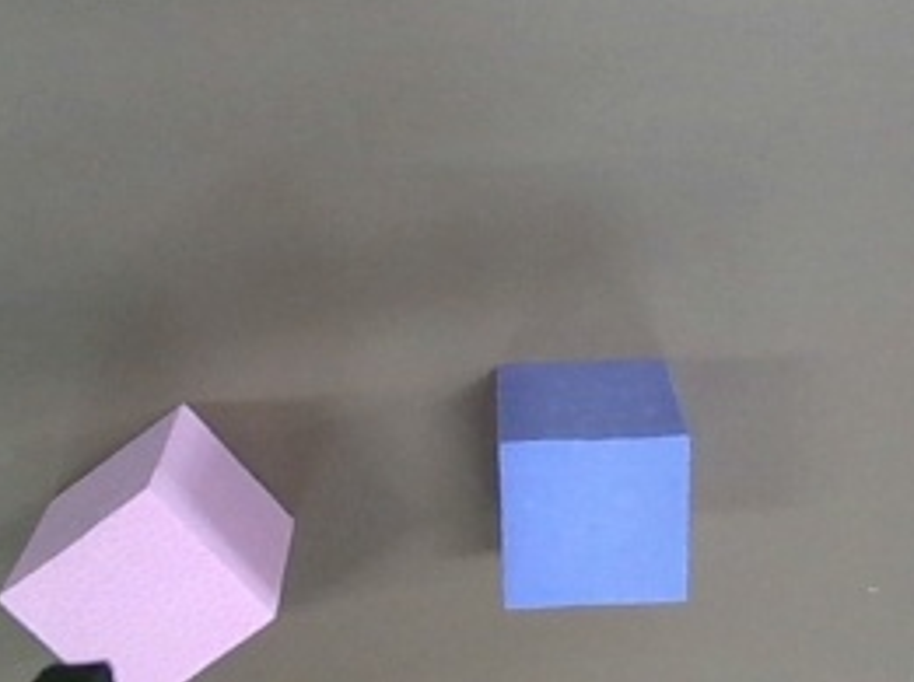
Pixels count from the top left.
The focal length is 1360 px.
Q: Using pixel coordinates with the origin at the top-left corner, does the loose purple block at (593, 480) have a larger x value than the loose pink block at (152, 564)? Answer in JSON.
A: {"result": "yes"}
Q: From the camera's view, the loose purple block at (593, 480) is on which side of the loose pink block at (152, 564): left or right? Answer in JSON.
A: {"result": "right"}
